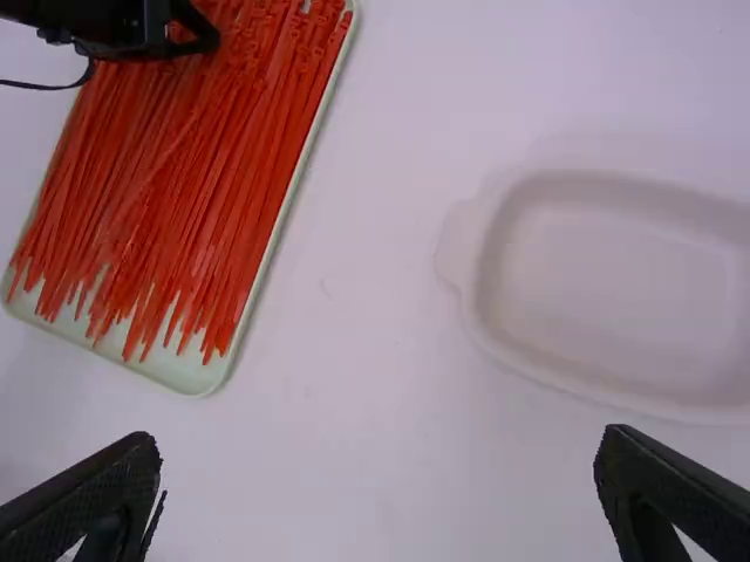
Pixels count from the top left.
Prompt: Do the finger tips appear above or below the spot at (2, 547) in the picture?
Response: In the picture, the finger tips are above the spot at (2, 547).

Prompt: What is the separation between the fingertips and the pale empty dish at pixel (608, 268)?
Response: 0.281 meters from the fingertips.

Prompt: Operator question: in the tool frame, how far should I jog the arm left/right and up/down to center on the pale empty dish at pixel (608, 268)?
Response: You'd move 0.161 meters to the right and 0.056 meters down.

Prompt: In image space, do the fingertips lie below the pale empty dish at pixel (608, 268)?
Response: Yes.

